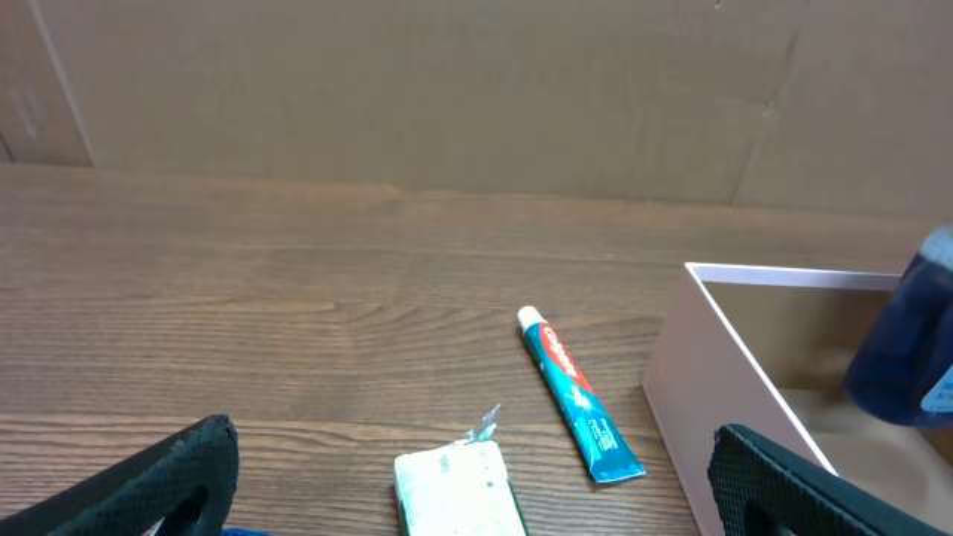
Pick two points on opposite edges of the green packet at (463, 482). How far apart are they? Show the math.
True size ≈ 5.5 cm
Endpoints: (398, 498), (507, 472)
Size in the image = sqrt((507 - 398)^2 + (498 - 472)^2) = 112 px
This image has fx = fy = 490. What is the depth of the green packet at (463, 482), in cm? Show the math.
Distance = focal length * true size / size in the image = 490 * 5.5 / 112 = 24.1 cm
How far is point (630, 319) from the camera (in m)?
0.41
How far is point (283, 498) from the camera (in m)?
0.25
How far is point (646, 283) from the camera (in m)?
0.46
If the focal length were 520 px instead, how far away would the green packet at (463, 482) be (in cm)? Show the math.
Distance = focal length * true size / size in the image = 520 * 5.5 / 112 = 25.5 cm
